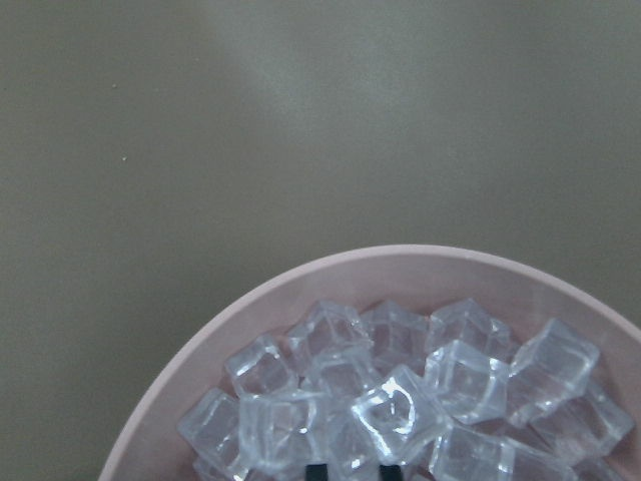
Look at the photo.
Q: If a marble started at the ice cube @ <551, 368> and rolled straight toward the right edge of the photo, would it cross the photo's centre line?
A) no B) yes
A: A
Q: Suppose a toy car drives from the bowl @ <424, 278> straight to the photo's right side. Does it have to cross the middle of the photo?
A) no B) yes
A: A
